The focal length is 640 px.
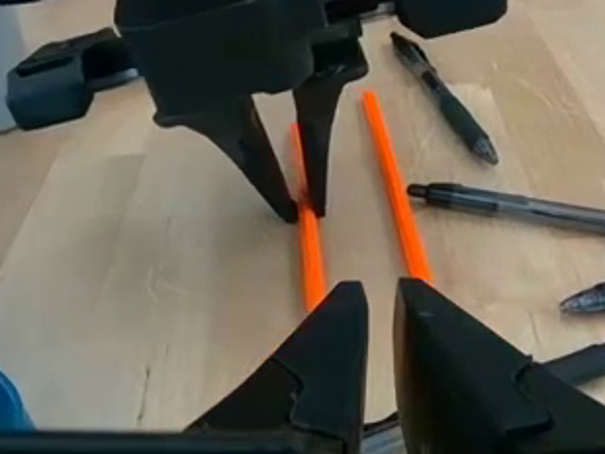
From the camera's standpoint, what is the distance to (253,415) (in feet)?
0.20

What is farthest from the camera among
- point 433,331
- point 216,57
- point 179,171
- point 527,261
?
point 179,171

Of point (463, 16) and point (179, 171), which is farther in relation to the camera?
point (179, 171)

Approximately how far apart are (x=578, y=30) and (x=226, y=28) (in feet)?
1.03

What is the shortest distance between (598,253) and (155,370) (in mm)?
181

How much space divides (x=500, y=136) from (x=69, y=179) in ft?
0.72

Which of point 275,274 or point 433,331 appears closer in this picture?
point 433,331

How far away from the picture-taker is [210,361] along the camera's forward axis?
0.23 meters

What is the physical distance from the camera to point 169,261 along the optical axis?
0.882 feet

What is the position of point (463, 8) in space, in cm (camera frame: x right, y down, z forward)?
(5.6, -7.6, 21.6)

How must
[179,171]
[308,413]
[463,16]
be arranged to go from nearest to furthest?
[308,413] → [463,16] → [179,171]

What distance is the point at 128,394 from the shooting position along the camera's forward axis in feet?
0.73

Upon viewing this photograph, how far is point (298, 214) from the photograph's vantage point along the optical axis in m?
0.28

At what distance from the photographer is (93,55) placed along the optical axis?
25.5 cm

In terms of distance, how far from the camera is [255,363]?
228 mm

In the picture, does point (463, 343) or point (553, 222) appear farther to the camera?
point (553, 222)

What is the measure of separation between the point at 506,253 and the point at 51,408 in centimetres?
18.1

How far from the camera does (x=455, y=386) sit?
0.228 ft

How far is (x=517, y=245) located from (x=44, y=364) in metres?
0.19

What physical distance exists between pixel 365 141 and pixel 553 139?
0.314 feet

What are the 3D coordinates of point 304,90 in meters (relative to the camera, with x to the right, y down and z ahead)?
(0.001, -0.054, 0.249)

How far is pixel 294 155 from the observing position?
318 millimetres

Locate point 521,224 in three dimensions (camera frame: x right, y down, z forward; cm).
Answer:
(9.6, -0.1, 27.3)
